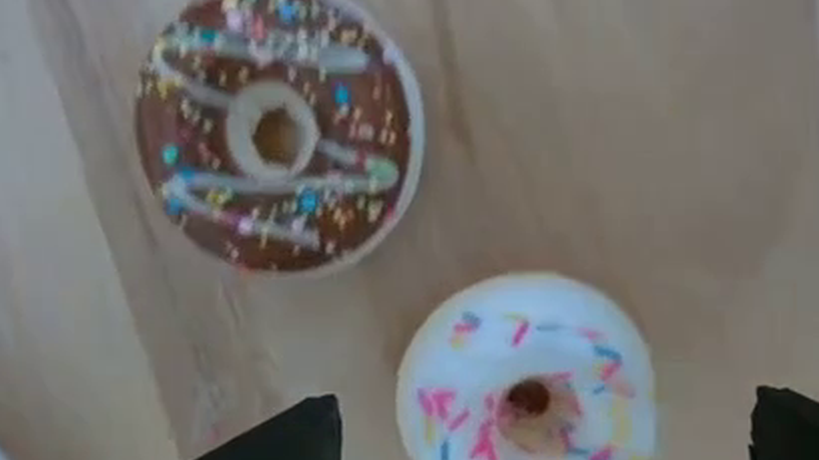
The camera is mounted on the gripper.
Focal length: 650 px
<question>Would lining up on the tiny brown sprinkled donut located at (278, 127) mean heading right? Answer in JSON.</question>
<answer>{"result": false}</answer>
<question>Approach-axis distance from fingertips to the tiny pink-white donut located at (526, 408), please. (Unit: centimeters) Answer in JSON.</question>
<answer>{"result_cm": 0.9}</answer>
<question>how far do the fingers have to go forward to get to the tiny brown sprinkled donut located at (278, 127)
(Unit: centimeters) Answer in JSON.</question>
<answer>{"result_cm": 1.0}</answer>
